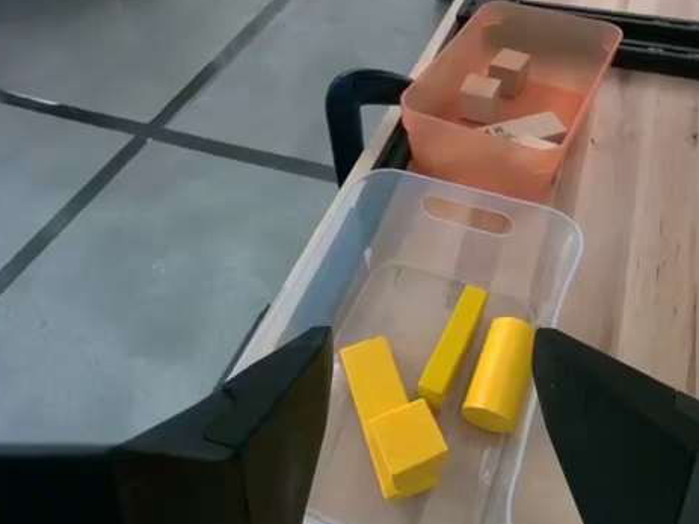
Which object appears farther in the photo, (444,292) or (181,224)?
(181,224)

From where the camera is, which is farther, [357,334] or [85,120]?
[85,120]

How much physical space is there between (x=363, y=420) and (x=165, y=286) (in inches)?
51.74

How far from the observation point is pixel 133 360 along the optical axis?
1.331 meters

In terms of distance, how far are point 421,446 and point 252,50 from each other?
2.327 metres

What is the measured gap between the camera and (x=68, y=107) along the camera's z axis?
2.144 m

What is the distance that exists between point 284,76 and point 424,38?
0.647m

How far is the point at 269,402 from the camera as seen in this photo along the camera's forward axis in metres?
0.070

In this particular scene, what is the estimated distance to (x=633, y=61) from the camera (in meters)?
0.464

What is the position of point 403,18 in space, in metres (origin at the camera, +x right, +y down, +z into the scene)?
(0.261, -1.147, 2.295)

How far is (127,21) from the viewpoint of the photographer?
2565mm

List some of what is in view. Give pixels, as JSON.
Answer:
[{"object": "clear bin", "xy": [438, 317]}]

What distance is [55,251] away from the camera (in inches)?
63.63

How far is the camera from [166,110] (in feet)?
6.682

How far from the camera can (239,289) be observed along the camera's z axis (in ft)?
4.702

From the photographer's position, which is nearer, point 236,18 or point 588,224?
point 588,224

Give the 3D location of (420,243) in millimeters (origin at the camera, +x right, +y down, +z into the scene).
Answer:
(51, -13, 344)

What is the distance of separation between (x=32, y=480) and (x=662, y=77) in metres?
0.569
